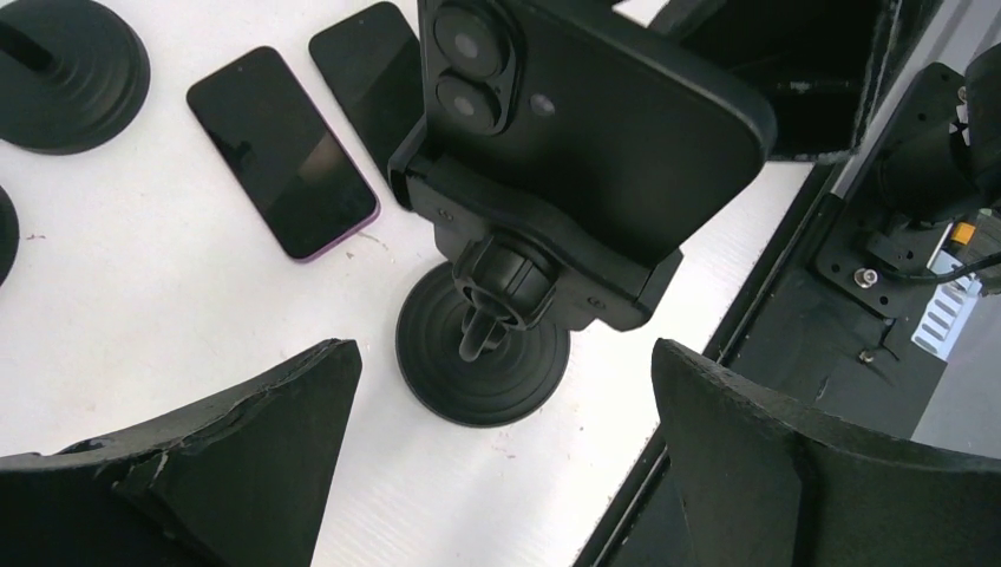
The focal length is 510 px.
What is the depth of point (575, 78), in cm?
8.9
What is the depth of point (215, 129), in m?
0.34
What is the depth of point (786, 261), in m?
0.36
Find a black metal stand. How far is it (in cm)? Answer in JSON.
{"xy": [481, 392], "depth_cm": 32.3}
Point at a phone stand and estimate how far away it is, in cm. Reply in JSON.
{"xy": [74, 62], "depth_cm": 33.8}
